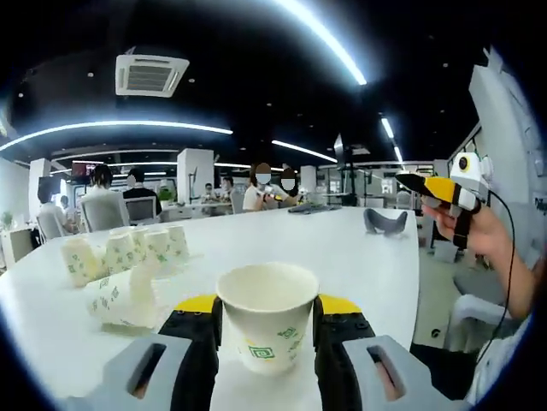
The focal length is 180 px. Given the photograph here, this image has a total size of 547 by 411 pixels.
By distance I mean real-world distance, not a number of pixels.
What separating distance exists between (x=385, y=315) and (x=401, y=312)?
0.083ft

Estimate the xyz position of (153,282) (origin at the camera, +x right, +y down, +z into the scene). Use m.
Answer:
(-0.210, 0.121, 0.255)

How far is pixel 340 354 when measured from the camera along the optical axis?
52mm

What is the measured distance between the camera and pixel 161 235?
284 millimetres

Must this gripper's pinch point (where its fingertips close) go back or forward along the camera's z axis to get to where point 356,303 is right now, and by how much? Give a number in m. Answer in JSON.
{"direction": "forward", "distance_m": 0.080}

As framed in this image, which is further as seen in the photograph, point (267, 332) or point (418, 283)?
point (418, 283)

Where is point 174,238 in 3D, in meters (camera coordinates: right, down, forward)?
(-0.206, 0.051, 0.345)

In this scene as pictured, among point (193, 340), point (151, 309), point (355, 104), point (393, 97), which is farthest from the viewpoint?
point (355, 104)

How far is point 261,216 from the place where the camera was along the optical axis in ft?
3.733

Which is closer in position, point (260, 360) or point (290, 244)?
point (260, 360)

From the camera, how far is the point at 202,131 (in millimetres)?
4111

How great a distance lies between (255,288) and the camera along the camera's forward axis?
0.425 feet

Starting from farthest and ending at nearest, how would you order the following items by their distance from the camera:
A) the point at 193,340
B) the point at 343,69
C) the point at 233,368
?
the point at 343,69 > the point at 233,368 > the point at 193,340

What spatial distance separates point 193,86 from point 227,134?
7.684 ft

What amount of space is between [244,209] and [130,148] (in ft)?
15.742

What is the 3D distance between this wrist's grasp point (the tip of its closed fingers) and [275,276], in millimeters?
11

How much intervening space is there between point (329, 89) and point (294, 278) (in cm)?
326.0

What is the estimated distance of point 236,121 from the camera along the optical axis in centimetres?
362.2

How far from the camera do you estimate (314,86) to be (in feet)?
7.685

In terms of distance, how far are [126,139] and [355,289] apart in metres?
5.627

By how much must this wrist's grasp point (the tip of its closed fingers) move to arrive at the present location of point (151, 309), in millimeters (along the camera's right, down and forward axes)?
(-160, 78, 57)

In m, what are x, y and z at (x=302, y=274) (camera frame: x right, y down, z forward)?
(0.022, 0.043, 0.124)

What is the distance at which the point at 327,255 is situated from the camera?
0.404 meters

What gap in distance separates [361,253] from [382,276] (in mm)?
134

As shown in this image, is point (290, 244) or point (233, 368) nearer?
point (233, 368)

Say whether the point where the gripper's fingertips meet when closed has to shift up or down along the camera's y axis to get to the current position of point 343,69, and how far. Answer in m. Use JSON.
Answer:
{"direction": "up", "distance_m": 2.120}

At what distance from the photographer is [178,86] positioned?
2.011 meters
